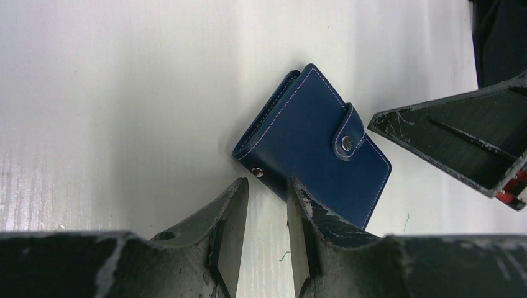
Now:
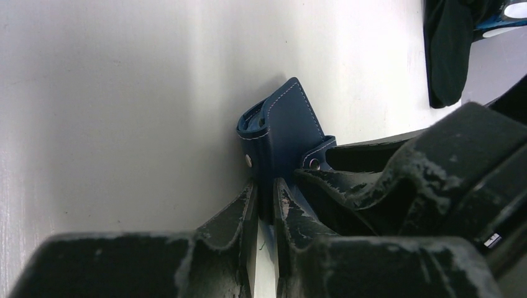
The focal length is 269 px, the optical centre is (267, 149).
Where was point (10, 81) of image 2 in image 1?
[76, 112]
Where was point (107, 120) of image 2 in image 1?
[146, 141]
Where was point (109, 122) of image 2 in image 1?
[148, 142]
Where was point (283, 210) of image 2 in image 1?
on the gripper
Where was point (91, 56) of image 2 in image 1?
[135, 89]
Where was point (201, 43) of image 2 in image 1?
[229, 70]
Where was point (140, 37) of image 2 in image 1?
[176, 70]
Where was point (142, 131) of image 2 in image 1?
[174, 149]
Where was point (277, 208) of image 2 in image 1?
on the gripper
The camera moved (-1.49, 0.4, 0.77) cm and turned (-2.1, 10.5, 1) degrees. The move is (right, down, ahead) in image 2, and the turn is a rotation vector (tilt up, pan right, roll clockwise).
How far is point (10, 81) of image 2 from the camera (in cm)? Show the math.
Same point in image 1: (76, 112)
Lens distortion: small
With the camera's turn undone = (76, 112) rotated by (2.1, -10.5, -1) degrees = (-13, 99)
Disparity in x = -13 - 10 = -23 px
Pixels from centre = -13 - 267 = -280 px
Depth = (focal length * move right - pixels from centre * move ahead) / disparity = (269 * (-1.49) - (-280) * 0.77) / (-23) = (-400.81 - (-215.6)) / (-23) = -185.21 / (-23) = 8.1 cm
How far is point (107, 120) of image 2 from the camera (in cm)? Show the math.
Same point in image 1: (146, 141)
Lens distortion: small
With the camera's turn undone = (146, 141) rotated by (2.1, -10.5, -1) degrees = (80, 132)
Disparity in x = 80 - 107 = -27 px
Pixels from centre = 80 - 267 = -187 px
Depth = (focal length * move right - pixels from centre * move ahead) / disparity = (269 * (-1.49) - (-187) * 0.77) / (-27) = (-400.81 - (-143.99)) / (-27) = -256.82 / (-27) = 9.5 cm
